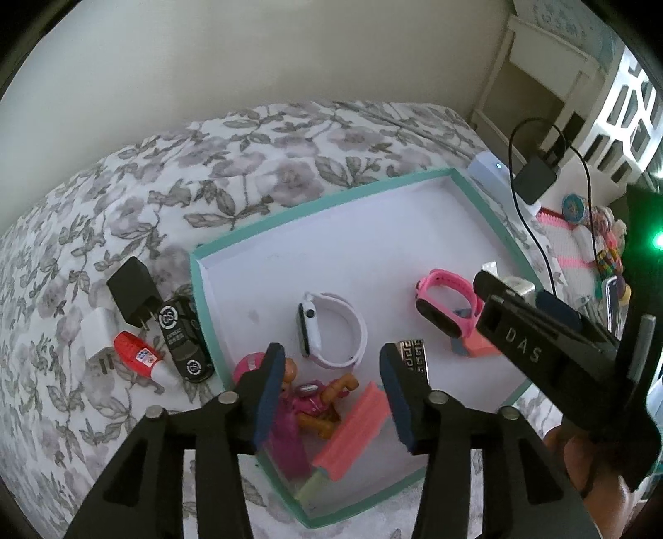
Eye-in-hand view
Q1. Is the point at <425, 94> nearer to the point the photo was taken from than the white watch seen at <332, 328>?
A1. No

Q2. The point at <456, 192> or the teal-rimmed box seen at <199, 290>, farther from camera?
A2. The point at <456, 192>

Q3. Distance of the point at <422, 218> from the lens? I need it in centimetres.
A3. Approx. 24 centimetres

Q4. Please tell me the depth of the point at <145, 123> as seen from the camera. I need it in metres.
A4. Approx. 0.30 metres

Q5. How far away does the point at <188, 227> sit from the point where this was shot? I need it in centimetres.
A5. Approx. 22 centimetres

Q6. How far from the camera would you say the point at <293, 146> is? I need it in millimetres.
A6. Approx. 282 millimetres

